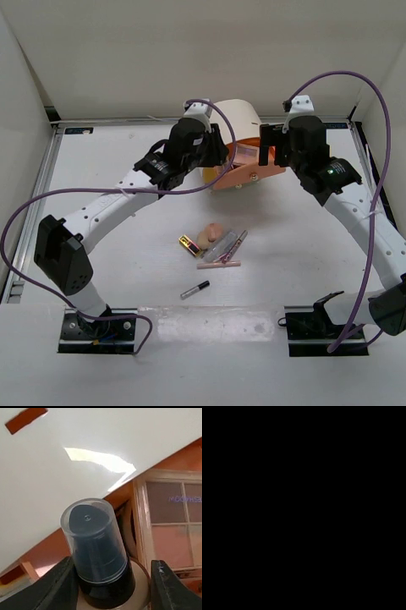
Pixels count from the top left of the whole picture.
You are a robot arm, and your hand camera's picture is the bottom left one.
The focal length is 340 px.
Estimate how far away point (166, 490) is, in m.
0.206
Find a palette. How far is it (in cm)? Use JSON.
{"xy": [186, 525], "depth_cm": 20.7}
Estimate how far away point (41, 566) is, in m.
0.217
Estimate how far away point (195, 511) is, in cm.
21.1
